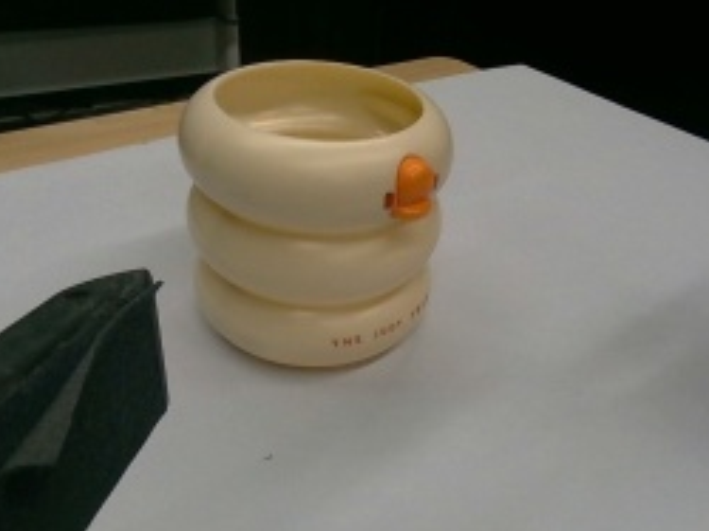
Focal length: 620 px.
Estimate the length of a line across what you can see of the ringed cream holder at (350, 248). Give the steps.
Physical span ≈ 12.7 cm
Opposite edges: (316, 61), (316, 364)
Span in pixels = 364 - 61 = 303 px
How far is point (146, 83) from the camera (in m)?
1.658
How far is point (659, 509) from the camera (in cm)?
21.9
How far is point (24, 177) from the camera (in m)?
0.352
